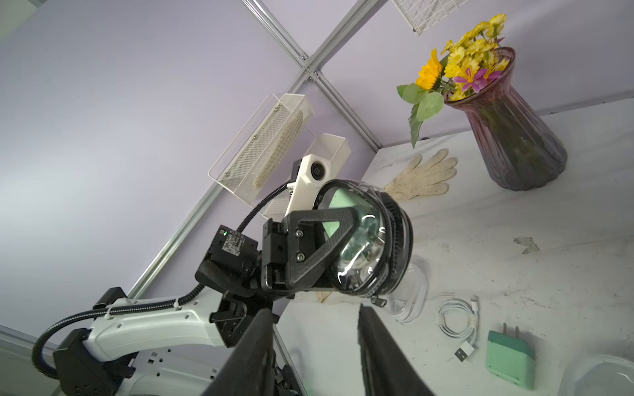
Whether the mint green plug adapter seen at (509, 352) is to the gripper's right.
yes

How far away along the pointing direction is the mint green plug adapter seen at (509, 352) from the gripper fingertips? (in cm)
10.3

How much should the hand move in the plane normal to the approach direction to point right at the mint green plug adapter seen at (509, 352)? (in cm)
right by 24.1, down by 19.8

